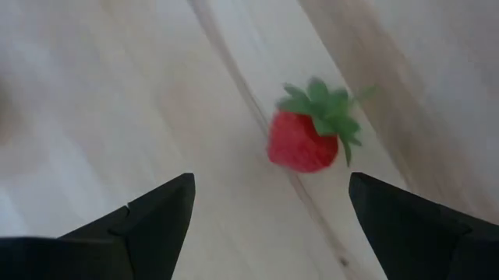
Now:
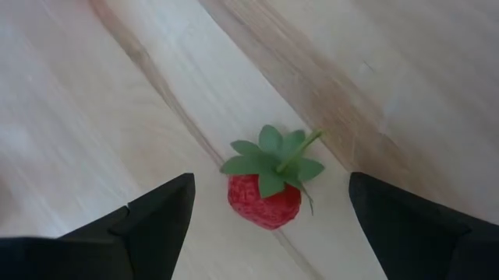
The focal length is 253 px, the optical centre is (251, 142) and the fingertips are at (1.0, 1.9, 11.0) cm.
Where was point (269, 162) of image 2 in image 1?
[317, 110]
